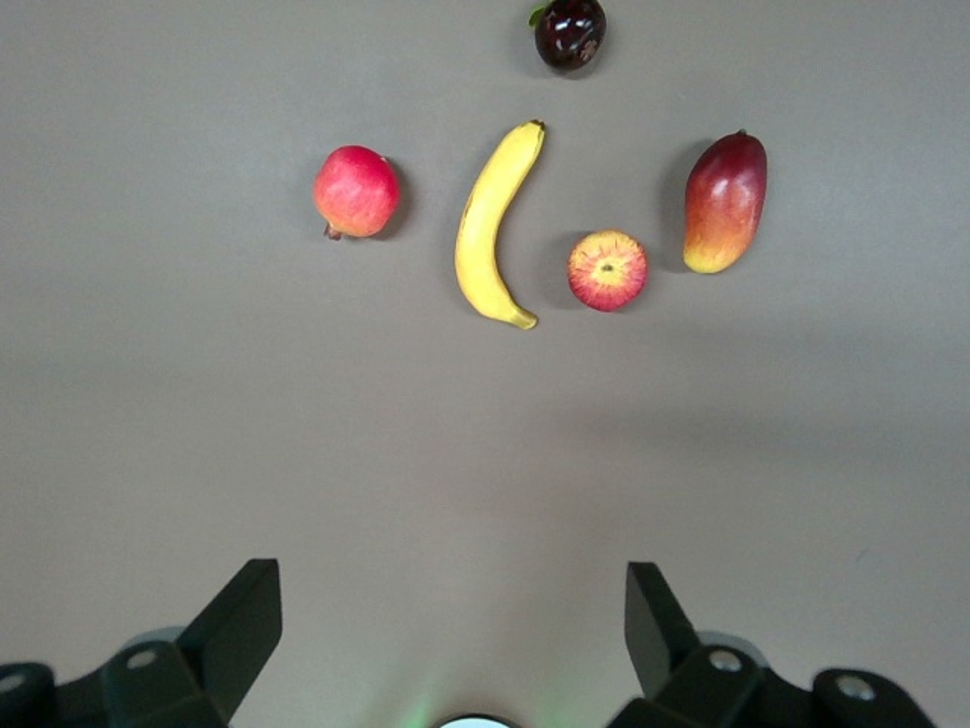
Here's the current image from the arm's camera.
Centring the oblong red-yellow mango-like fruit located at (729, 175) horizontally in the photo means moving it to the left.
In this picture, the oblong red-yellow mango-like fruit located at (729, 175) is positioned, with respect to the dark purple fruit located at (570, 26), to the right.
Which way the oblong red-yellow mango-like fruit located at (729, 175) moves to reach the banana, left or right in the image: left.
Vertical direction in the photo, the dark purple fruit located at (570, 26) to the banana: down.
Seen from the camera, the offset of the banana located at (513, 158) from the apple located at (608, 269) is 8.3 cm left, 10.3 cm up and 1.7 cm forward.
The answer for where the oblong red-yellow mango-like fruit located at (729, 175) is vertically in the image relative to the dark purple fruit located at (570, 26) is down.
